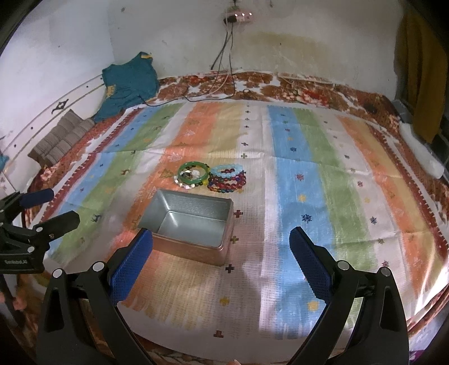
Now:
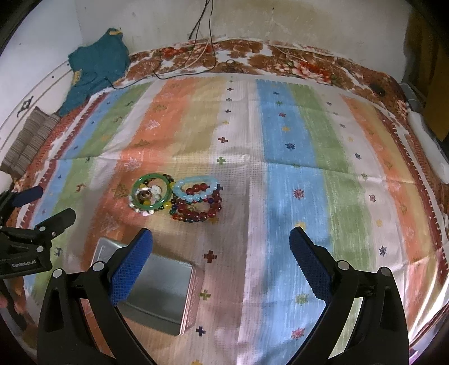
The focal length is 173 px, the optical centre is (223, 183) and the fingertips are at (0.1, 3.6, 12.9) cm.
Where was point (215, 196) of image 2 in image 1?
[241, 176]
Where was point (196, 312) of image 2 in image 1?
[226, 251]
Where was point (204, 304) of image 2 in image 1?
[234, 246]
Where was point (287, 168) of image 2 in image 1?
[291, 161]
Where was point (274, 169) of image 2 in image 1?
[282, 161]
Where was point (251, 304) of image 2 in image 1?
[270, 243]
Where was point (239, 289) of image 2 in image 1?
[260, 232]
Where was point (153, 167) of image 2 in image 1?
[192, 159]
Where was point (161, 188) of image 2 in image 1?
[200, 171]
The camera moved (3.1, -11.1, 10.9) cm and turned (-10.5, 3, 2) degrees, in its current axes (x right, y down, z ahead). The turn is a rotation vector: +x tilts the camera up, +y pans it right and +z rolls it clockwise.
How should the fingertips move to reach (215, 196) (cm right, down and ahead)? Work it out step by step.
In image 1: (241, 176)
Lens distortion: small
Without the rotation = (241, 176) rotated by (10.5, -3, -2) degrees = (231, 143)
Parallax in y = 143 - 196 = -53 px
Pixels from centre = 143 - 183 = -40 px
Depth = (focal length * move down - pixels from centre * move ahead) / parallax = (173 * (-11.1) - (-40) * 10.9) / (-53) = (-1920.3 - (-436)) / (-53) = -1484.3 / (-53) = 28.0 cm
Right of the camera = (x - centre x) * depth / focal length = (215 - 223) * 28.0 / 173 = -1.3 cm
Down from the camera = (y - centre y) * depth / focal length = (196 - 183) * 28.0 / 173 = 2.1 cm
From the fingertips = (right, down, depth) - fingertips = (-1.3, 2.1, 28.0) - (0.1, 3.6, 12.9) = (-1.4, -1.5, 15.1) cm
Would closing now pinch that exact spot? no
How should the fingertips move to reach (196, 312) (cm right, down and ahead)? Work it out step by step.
In image 1: (226, 251)
Lens distortion: too large to triangulate
Depth: about 18.3 cm
Right of the camera: about -3.8 cm
Down from the camera: about 17.4 cm
From the fingertips = (right, down, depth) - fingertips = (-3.8, 17.4, 18.3) - (0.1, 3.6, 12.9) = (-3.9, 13.8, 5.4) cm
Would closing now pinch that exact spot? no
